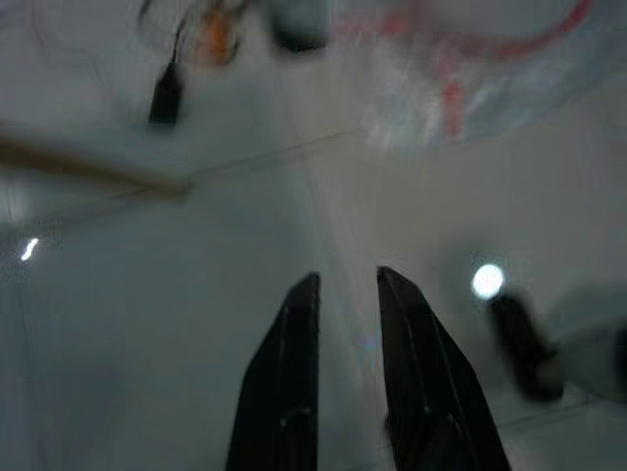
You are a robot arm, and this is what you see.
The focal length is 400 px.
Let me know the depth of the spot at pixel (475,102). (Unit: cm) Around 76 centimeters
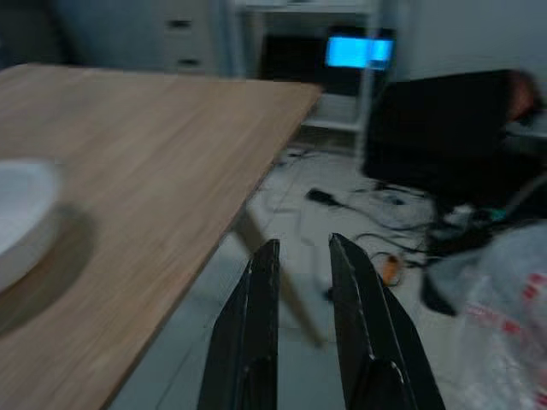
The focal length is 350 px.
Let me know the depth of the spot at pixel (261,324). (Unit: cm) Around 7 centimeters
